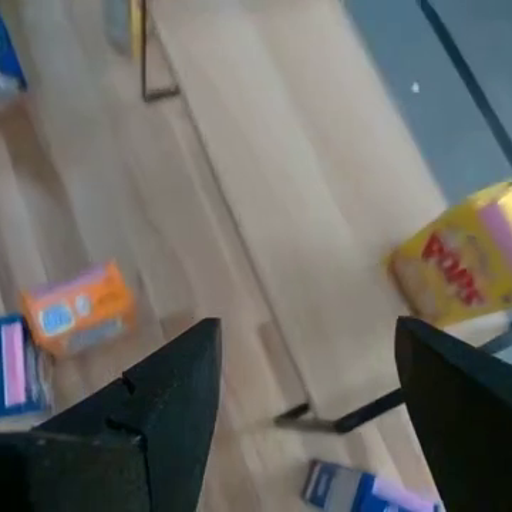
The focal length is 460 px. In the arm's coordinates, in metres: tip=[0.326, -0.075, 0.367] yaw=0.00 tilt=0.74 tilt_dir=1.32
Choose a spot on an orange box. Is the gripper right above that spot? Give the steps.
Orange box: at (80, 310)
Going straight down, the gripper lands at: (194, 404)
Gap right in the image ≈ -0.098 m
Gap up in the image ≈ 0.060 m
Image right, in the arm's axes = (cos(yaw), sin(yaw)) = (cos(0.00), sin(0.00)) = (1.000, 0.000)
Image up, in the arm's axes = (-sin(yaw), cos(yaw)) = (0.000, 1.000)
Move = gap right × image right + gap up × image up = -0.098 × (1.000, 0.000) + 0.060 × (0.000, 1.000) = (-0.098, 0.060) m
Goal = tip + move = (0.326, -0.075) + (-0.098, 0.060) = (0.228, -0.015) m
Length of the move = √((-0.098)² + 0.060²) = 0.115 m
Lined up (within 0.02 m)? 0.115 ≥ 0.02, so no
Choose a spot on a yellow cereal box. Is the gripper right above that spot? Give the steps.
Yellow cereal box: at (481, 263)
Going straight down, the gripper lands at: (194, 404)
Gap right in the image ≈ 0.160 m
Gap up in the image ≈ 0.080 m
Image right, in the arm's axes = (cos(yaw), sin(yaw)) = (cos(0.00), sin(0.00)) = (1.000, 0.000)
Image up, in the arm's axes = (-sin(yaw), cos(yaw)) = (0.000, 1.000)
Move = gap right × image right + gap up × image up = 0.160 × (1.000, 0.000) + 0.080 × (0.000, 1.000) = (0.160, 0.080) m
Goal = tip + move = (0.326, -0.075) + (0.160, 0.080) = (0.486, 0.005) m
Length of the move = √(0.160² + 0.080²) = 0.179 m
Lined up (within 0.02 m)? 0.179 ≥ 0.02, so no
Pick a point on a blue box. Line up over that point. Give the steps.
Blue box: at (3, 390)
Going straight down, the gripper lands at: (194, 404)
Gap right in the image ≈ -0.140 m
Gap up in the image ≈ 0.002 m
Image right, in the arm's axes = (cos(yaw), sin(yaw)) = (cos(0.00), sin(0.00)) = (1.000, 0.000)
Image up, in the arm's axes = (-sin(yaw), cos(yaw)) = (0.000, 1.000)
Move = gap right × image right + gap up × image up = -0.140 × (1.000, 0.000) + 0.002 × (0.000, 1.000) = (-0.140, 0.002) m
Goal = tip + move = (0.326, -0.075) + (-0.140, 0.002) = (0.186, -0.073) m
Length of the move = √((-0.140)² + 0.002²) = 0.140 m
Lined up to begin with (within 0.02 m)? 0.140 ≥ 0.02, so no
